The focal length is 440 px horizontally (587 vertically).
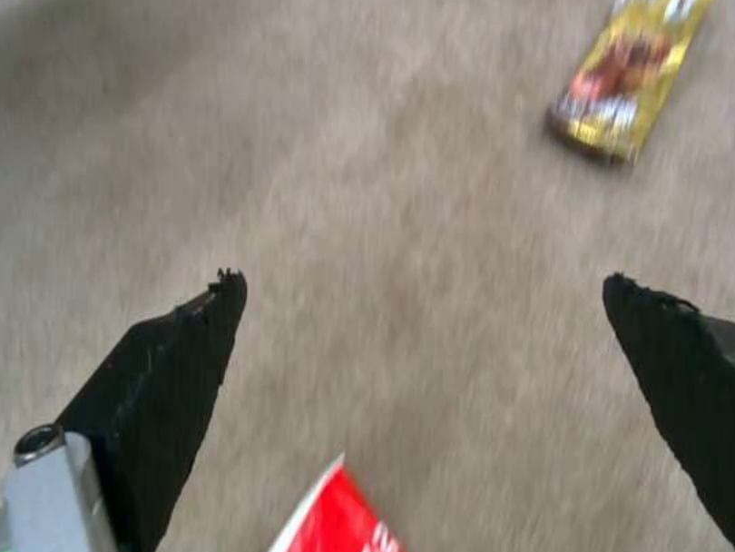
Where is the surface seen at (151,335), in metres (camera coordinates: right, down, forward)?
(-0.044, 0.009, 0.093)

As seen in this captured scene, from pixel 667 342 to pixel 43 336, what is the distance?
1.214 ft

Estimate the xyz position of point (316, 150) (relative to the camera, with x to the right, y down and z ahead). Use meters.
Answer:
(-0.042, -0.079, 0.379)

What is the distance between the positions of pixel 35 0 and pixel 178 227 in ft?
1.047

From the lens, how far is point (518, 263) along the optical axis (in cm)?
31.6

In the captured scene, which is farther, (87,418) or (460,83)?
(460,83)

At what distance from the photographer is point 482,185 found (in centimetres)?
35.0

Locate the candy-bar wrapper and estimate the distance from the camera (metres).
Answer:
(632,72), 0.377 metres

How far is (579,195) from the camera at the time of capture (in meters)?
0.339

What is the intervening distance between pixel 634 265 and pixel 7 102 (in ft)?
1.802

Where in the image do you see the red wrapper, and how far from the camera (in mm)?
(341,538), 233 mm

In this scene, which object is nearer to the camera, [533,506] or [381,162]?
[533,506]

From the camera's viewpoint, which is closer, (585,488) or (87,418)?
(87,418)

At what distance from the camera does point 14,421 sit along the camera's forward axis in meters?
0.295

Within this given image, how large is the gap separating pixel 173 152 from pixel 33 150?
0.125 m

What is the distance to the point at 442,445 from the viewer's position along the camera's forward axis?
0.266 meters

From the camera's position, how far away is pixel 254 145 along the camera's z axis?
0.387 meters

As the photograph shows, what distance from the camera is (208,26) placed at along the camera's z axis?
46.3 centimetres

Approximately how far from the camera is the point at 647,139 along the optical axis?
1.175ft
